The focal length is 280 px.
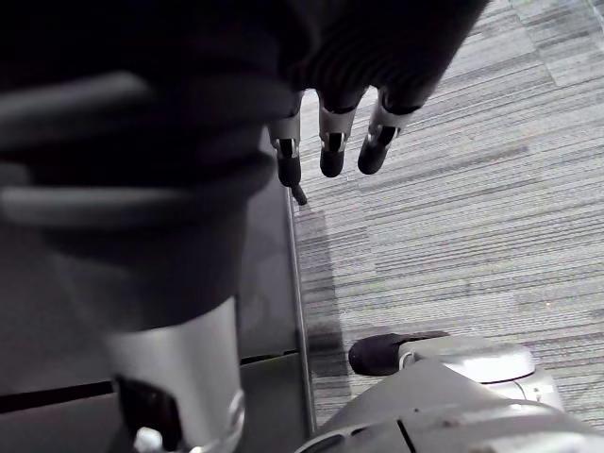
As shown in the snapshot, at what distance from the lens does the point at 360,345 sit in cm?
55.0

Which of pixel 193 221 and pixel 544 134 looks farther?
pixel 544 134

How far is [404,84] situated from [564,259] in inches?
24.14

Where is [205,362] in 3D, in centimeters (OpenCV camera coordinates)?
(-2.9, 4.0, 9.1)

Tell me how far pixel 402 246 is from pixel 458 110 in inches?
13.18

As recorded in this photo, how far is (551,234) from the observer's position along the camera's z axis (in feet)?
1.718

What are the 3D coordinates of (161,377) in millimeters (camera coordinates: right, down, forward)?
(-66, 69, 140)

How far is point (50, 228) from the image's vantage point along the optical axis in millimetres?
74

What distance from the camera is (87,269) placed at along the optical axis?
0.275 ft

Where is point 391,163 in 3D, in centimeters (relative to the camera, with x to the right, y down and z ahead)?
(21.4, -16.7, 65.3)

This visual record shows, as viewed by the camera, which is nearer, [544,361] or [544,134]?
[544,361]

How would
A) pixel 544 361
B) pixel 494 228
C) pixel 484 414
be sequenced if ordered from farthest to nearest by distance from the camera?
pixel 494 228
pixel 544 361
pixel 484 414

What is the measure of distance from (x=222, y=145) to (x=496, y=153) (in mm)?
695

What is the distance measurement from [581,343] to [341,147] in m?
0.573

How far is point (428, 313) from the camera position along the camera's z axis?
545 mm

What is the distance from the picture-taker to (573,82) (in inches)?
22.77

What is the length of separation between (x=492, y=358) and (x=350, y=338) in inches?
13.63

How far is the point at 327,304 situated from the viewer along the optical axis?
599 millimetres

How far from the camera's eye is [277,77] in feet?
0.197

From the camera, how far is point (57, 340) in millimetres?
133

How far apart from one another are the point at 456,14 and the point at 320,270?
1.854 ft

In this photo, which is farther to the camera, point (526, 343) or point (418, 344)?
point (526, 343)

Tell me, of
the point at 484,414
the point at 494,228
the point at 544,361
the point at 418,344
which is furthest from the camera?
the point at 494,228
